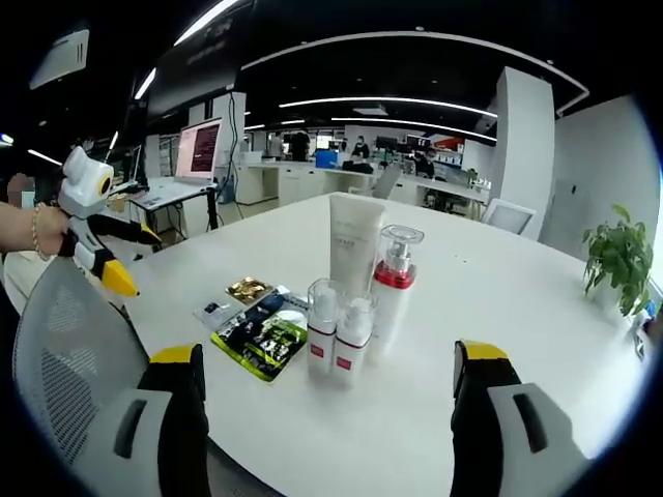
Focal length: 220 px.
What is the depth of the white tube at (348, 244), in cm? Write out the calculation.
Actual size: about 5.0 cm
Endpoints: (330, 244), (377, 244)
Size in the image = 377 - 330 = 47 px
Depth = focal length * actual size / size in the image = 220 * 5.0 / 47 = 23.4 cm
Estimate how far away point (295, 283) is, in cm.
40.6
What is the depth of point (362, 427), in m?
0.17
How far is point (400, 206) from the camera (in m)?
1.04
